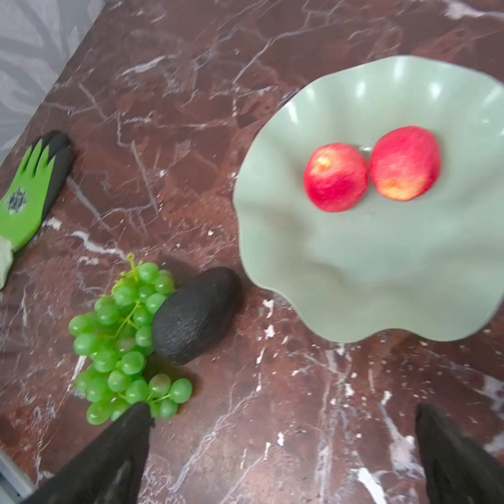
1. my fingertips and the avocado seen at column 195, row 316, less than 8 cm apart?
no
2. How much more must the gripper move forward for its fingers to be level with the fruit bowl seen at column 416, row 265? I need it in centimetres.
14.5 cm.
3. How far should the hand move laterally to line up with the red fruit seen at column 405, row 158? I need it in centimetres.
Probably 10.4 cm to the right.
4. The fruit bowl seen at column 416, row 265 is to the right of the end effector, true?
yes
5. In the picture from the camera on the wrist, what's the up/down difference between the red fruit seen at column 405, row 158 and the gripper's direction line? I need it in centimetres.
Shift 4.9 cm up to line up.
